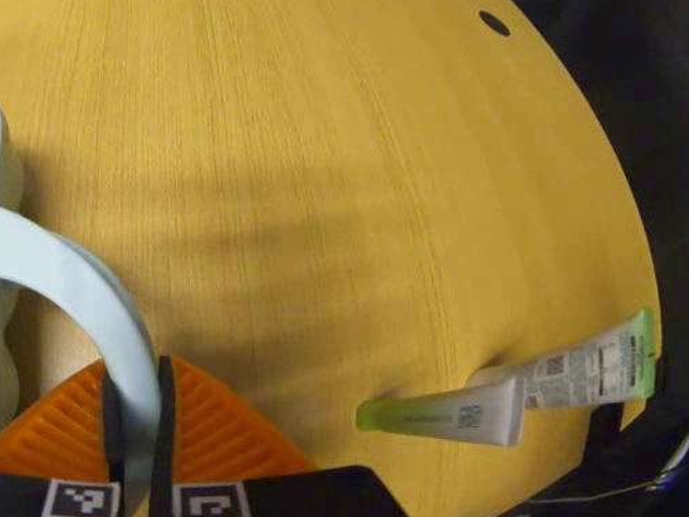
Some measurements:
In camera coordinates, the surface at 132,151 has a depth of 26.3 centimeters.
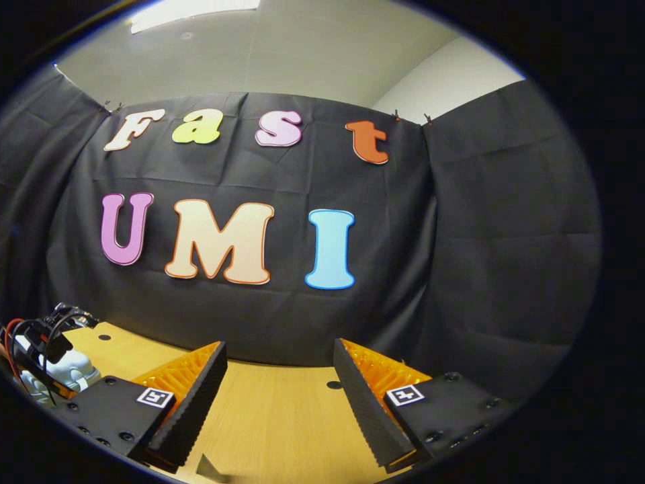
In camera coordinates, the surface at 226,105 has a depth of 73.7 centimeters.
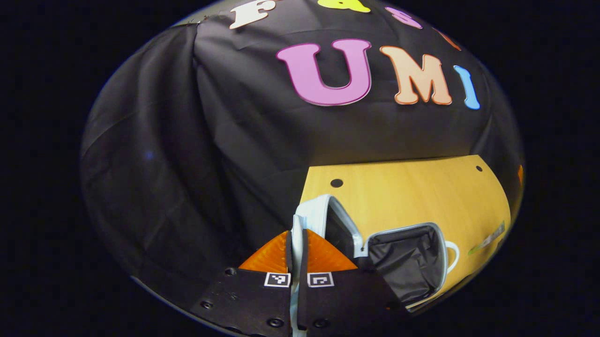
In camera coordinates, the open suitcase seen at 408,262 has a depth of 24.4 centimeters.
